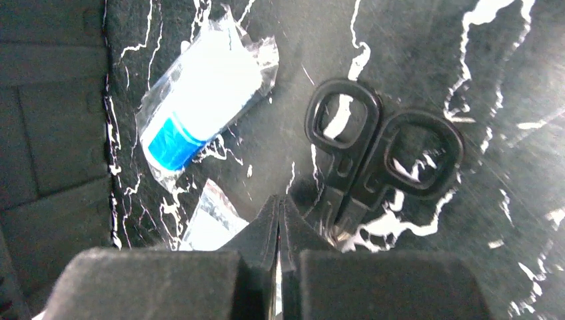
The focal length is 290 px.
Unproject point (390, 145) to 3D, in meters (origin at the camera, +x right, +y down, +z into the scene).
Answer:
(0.042, -0.007, 0.113)

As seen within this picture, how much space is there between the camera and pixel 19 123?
183mm

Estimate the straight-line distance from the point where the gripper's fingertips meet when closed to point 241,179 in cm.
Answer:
3.3

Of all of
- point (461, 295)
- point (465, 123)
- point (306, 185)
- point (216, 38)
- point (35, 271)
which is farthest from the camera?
point (35, 271)

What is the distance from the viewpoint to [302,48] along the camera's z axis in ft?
0.410

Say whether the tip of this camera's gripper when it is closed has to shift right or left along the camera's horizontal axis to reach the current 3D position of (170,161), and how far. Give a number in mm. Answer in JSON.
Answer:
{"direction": "left", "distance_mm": 60}

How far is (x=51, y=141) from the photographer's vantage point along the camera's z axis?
20.8cm

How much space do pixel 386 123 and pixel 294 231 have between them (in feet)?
0.180

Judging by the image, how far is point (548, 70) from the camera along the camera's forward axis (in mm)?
84

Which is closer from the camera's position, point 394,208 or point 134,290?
point 134,290

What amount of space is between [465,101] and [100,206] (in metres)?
0.304

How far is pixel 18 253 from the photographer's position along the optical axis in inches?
8.68

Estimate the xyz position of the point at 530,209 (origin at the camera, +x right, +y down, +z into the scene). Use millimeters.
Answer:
(83, 15, 96)

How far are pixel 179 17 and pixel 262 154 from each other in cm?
9.0

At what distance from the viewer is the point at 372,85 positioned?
11.3 cm

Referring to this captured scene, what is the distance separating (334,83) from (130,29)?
5.97 inches

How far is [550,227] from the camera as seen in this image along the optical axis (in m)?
0.094

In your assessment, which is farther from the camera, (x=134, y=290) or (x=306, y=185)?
(x=306, y=185)

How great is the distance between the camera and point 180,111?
13.8 centimetres

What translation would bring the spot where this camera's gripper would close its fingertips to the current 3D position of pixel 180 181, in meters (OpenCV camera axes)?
(-0.072, -0.005, 0.060)

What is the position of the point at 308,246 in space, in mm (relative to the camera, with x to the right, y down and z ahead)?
(7, 23, 81)

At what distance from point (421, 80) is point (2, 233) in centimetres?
27.7

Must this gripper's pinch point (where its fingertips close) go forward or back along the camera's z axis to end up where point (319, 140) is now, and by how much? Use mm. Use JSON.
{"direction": "back", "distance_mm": 20}

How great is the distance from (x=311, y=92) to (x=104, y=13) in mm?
169

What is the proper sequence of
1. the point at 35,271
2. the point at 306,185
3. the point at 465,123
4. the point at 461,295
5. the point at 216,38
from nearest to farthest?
the point at 461,295 < the point at 465,123 < the point at 216,38 < the point at 306,185 < the point at 35,271

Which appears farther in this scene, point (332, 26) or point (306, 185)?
point (306, 185)

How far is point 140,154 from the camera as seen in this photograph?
23.1cm
